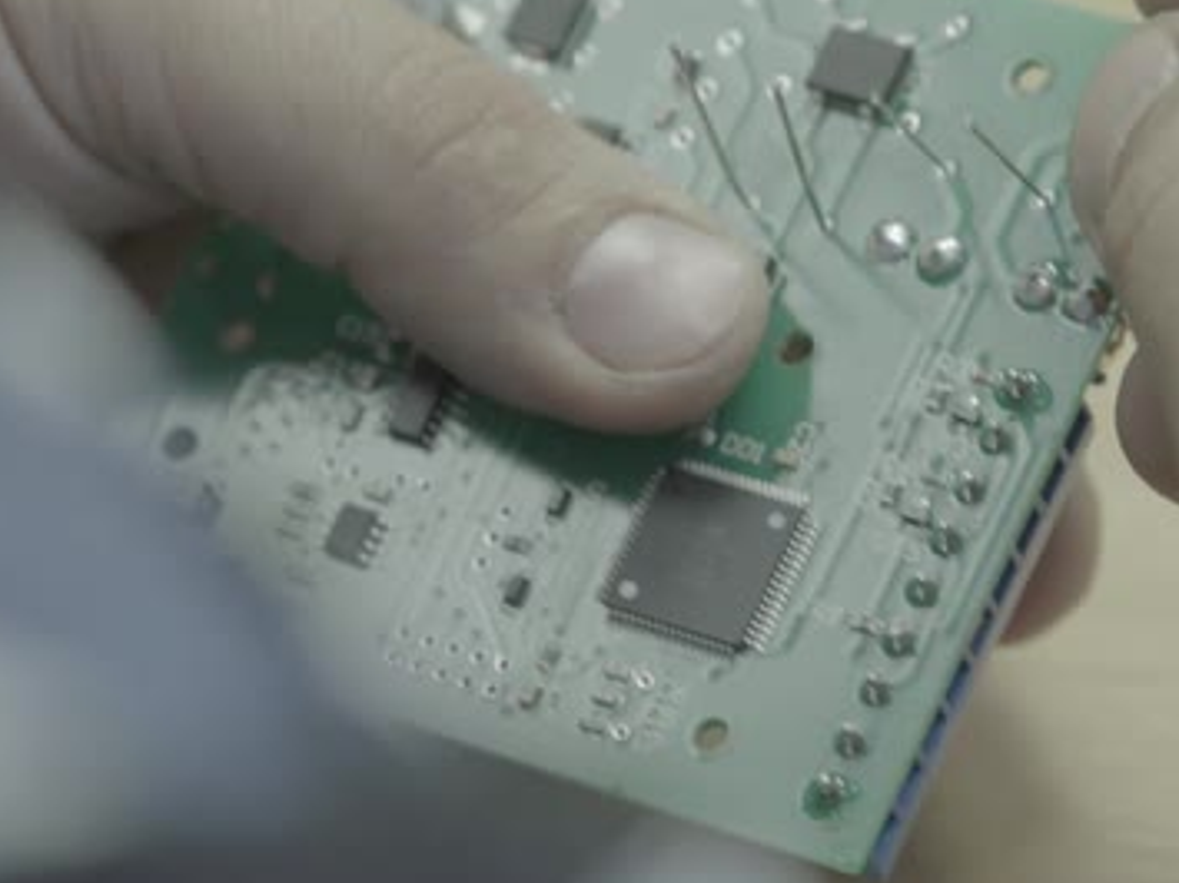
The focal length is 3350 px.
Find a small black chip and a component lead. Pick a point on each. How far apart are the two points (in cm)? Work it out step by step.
Small black chip: pixel (709, 562), depth ~ 29.3 cm
Component lead: pixel (712, 127), depth ~ 30.9 cm
Difference in the image plane ~ 4.0 cm
Depth difference = 30.9 - 29.3 = 1.6 cm
Total distance = sqrt(difference in the image plane**2 + depth difference**2) = sqrt(4.0**2 + 1.6**2) = 4.3 cm
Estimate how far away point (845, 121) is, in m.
0.304
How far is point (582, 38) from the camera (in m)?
0.316
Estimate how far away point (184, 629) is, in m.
0.277
